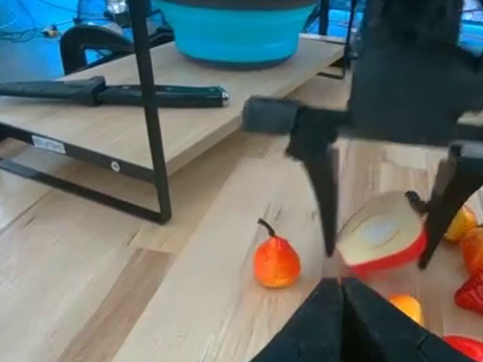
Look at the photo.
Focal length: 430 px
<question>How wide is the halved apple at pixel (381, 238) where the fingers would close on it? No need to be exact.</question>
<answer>2 inches</answer>
